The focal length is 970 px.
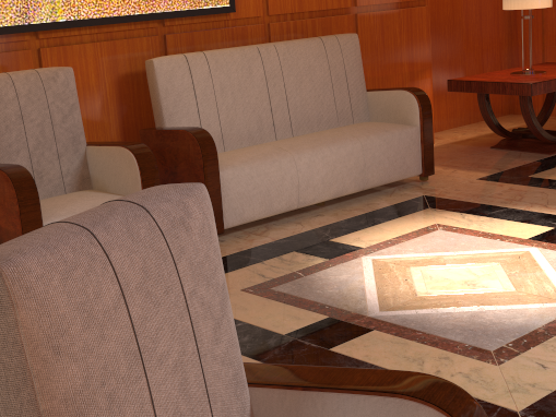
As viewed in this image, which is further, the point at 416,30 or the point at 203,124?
the point at 416,30

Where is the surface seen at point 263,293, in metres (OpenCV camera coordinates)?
(-0.06, 0.36, 4.15)

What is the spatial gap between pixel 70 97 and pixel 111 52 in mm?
718

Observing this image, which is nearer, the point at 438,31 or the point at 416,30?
the point at 416,30

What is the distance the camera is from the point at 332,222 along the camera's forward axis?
5.26 meters

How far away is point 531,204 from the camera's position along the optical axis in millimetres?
5320

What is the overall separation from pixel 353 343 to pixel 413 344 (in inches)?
8.5

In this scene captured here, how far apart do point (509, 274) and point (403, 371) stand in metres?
2.52

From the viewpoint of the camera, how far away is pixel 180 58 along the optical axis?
529 cm

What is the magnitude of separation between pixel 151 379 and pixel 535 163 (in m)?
5.30

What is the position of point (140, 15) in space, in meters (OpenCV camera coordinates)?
(-0.76, -1.07, 5.34)

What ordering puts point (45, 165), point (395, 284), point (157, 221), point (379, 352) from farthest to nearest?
point (45, 165), point (395, 284), point (379, 352), point (157, 221)

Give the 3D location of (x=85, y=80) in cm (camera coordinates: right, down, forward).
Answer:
(-104, -69, 524)

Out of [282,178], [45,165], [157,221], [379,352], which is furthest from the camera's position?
[282,178]

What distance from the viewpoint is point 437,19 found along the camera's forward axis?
25.3ft

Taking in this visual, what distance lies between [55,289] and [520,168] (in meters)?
5.27

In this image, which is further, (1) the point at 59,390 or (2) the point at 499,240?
(2) the point at 499,240

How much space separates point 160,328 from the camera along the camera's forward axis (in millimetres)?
1521

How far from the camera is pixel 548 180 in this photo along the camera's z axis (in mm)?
5869

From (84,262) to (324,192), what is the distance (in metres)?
4.08

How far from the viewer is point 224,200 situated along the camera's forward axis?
16.4 ft

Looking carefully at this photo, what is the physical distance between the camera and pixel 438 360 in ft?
10.8

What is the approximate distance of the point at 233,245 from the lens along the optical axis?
4.94 m
